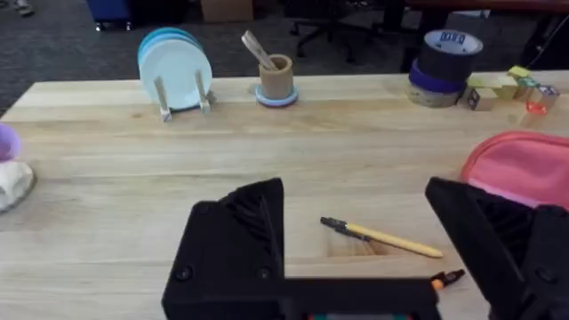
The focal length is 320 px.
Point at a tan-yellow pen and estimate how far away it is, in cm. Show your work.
Location: (382, 237)
Endpoints: (320, 221), (442, 256)
Span in the image = √((442 - 320)² + (256 - 221)²) = 127 px
Physical span ≈ 14.5 cm
Distance = focal length · physical span / span in the image = 320 · 14.5 / 127 = 36.5 cm
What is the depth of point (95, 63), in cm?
261.1
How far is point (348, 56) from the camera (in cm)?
250.2
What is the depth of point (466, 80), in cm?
56.4
